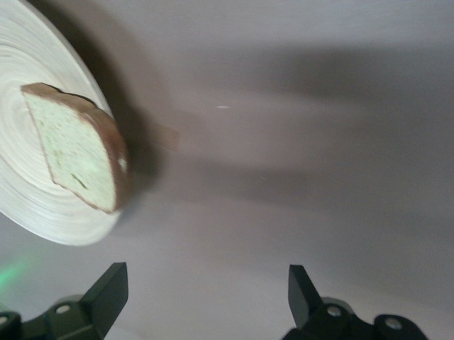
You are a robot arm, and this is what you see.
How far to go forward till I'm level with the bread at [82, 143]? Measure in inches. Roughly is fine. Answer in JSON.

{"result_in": 4}

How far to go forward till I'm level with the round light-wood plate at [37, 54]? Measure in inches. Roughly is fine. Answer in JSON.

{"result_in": 4}

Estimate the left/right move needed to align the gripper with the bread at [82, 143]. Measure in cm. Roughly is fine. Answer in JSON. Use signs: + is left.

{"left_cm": 12}

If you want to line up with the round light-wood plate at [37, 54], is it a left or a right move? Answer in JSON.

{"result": "left"}

